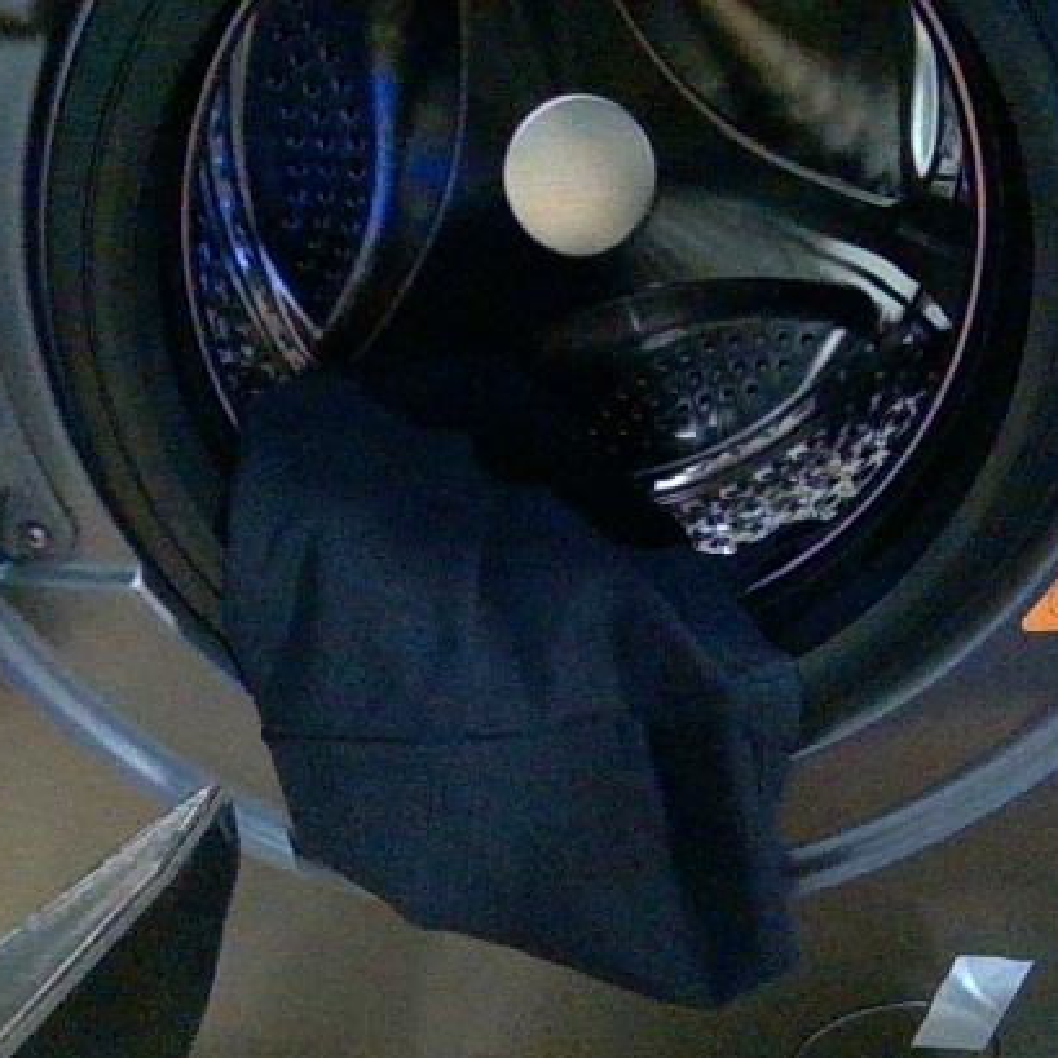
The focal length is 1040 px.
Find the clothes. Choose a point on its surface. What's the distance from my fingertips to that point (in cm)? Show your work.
Where the fingertips would meet: pixel (655, 823), depth: about 10.2 cm
Clothes: pixel (503, 702), depth: about 42.7 cm
Forward = object depth - fingertip depth = 42.7 - 10.2 = 32.5 cm
Right of the fingertips: about -3.0 cm
Down from the fingertips: about 0.9 cm
Straight-line distance = sqrt(forward^2 + right^2 + down^2) = sqrt(32.5^2 + (-3.0)^2 + 0.9^2) = 32.7 cm
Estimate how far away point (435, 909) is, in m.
0.444
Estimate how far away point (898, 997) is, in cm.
54.6
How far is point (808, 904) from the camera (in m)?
0.506
